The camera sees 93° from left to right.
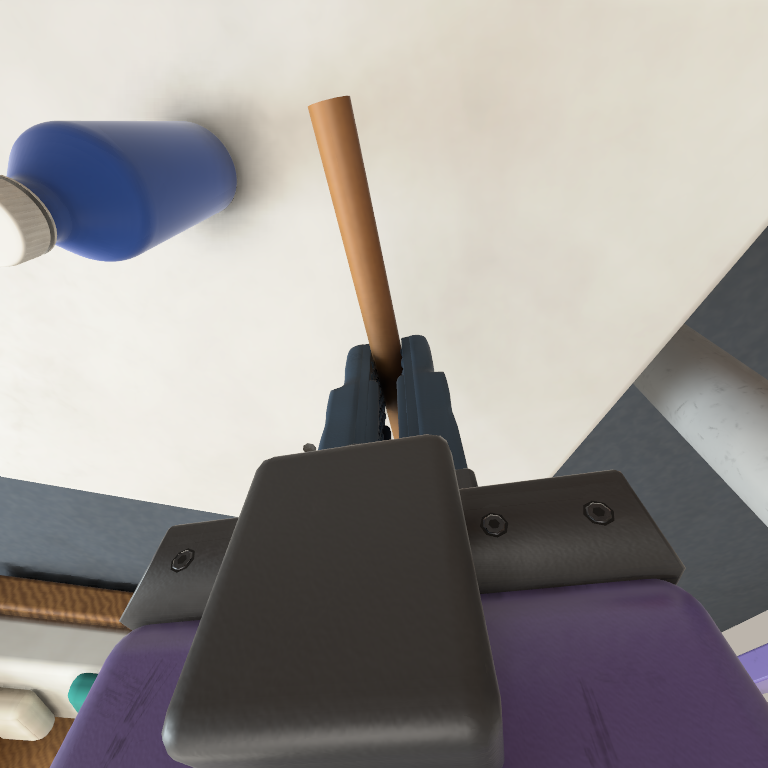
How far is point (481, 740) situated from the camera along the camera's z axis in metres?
0.029

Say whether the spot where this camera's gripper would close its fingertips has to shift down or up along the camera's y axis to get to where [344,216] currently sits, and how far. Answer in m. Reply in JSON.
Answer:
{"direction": "up", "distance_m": 0.044}

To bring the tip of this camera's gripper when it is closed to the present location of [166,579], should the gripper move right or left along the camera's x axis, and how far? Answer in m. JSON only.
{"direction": "left", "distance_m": 0.045}

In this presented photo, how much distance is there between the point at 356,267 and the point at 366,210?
0.058 ft

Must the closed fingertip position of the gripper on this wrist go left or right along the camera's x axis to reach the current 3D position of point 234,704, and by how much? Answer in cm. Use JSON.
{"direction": "left", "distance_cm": 1.7}

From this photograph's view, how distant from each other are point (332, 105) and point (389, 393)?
0.096 metres

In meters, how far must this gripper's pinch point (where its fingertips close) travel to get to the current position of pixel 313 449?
0.100

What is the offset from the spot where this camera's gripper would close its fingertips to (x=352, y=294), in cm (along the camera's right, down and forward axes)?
(-3.5, -8.2, 20.5)

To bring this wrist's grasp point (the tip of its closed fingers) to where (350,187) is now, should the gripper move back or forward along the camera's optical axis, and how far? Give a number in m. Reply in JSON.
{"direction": "back", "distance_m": 0.051}

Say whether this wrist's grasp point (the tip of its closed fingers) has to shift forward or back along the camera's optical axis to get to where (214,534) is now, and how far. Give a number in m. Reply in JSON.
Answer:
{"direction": "back", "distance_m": 0.082}

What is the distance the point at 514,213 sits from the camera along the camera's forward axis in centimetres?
31.9

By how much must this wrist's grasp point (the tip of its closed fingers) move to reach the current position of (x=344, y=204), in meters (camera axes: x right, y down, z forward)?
(-0.016, -0.047, -0.048)

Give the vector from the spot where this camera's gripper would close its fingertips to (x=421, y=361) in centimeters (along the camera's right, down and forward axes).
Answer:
(1.0, -0.1, -2.7)

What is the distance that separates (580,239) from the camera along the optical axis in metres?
0.331

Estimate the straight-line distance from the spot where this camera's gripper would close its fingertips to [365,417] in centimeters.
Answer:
5.0

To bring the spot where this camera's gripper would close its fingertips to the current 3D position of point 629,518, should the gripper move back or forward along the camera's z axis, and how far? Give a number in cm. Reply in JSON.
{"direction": "back", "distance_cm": 9.7}

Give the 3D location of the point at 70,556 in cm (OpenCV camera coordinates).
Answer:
(-179.7, 98.9, 208.2)

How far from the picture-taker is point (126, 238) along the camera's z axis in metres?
0.190

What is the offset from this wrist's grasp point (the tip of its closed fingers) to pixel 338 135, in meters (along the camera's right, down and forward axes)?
(-0.016, -0.061, -0.058)
